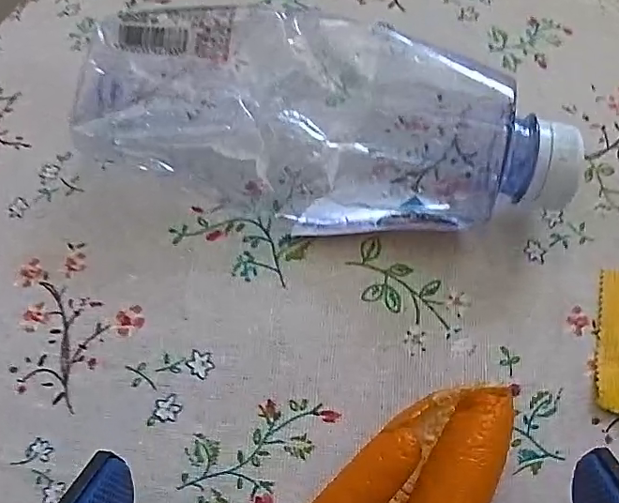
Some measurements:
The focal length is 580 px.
depth of the spot at pixel (x=510, y=244): 21.1 cm
the spot at pixel (x=54, y=303) z distance from camera: 19.4 cm
the spot at pixel (x=533, y=279) camera depth: 20.4 cm
straight-line distance the spot at pixel (x=54, y=303) to the spot at pixel (x=257, y=442): 8.8 cm
estimated 3D distance, the spot at pixel (x=150, y=387) to the spot at pixel (x=15, y=349): 5.3 cm
camera depth of the spot at pixel (x=15, y=349): 18.5 cm
lens-to-spot at pixel (x=150, y=387) distance: 18.2 cm
